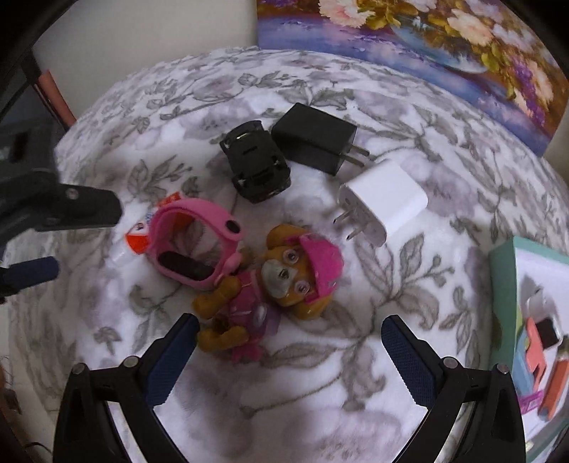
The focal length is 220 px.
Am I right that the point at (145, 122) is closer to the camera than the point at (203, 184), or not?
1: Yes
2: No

2

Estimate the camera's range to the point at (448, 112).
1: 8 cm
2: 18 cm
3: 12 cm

2

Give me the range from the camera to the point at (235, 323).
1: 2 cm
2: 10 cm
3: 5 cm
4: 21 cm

2

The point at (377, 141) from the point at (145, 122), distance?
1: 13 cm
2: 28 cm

2

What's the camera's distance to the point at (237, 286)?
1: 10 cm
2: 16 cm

1

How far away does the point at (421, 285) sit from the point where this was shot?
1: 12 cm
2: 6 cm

1

